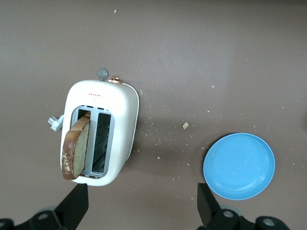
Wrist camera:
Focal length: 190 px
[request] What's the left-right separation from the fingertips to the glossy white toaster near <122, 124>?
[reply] 55 mm left, roughly.
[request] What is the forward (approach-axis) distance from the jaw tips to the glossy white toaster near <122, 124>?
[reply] 211 mm from the fingertips.
